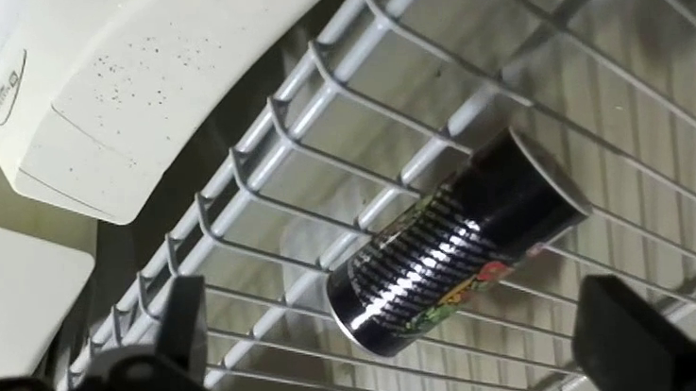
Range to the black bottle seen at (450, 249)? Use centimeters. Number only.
23.7
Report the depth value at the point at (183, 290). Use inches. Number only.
5.6
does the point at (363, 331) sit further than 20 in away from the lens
No
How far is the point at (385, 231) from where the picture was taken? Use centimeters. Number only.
25.7
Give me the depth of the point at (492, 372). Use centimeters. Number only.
47.2
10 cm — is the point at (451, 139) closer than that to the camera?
No
